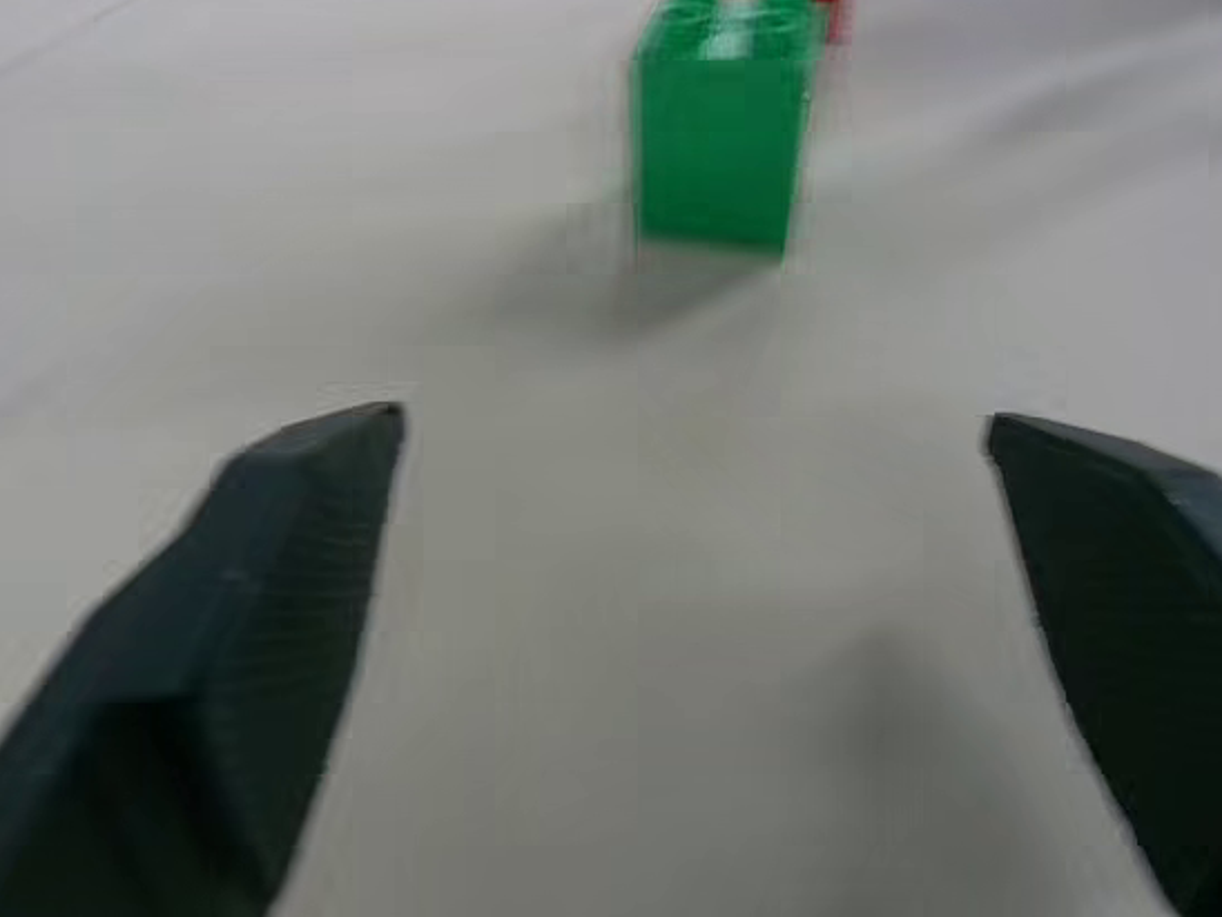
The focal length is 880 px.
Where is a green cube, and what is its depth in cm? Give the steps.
Location: (723, 68)
Opposite edges: (632, 99), (805, 120)
Span in the image = √((805 - 632)² + (120 - 99)²) = 174 px
True span ≈ 3.1 cm
Depth = focal length · true span / span in the image = 880 · 3.1 / 174 = 15.7 cm
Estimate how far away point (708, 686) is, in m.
0.097
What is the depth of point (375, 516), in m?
0.088
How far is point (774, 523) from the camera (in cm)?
11.3
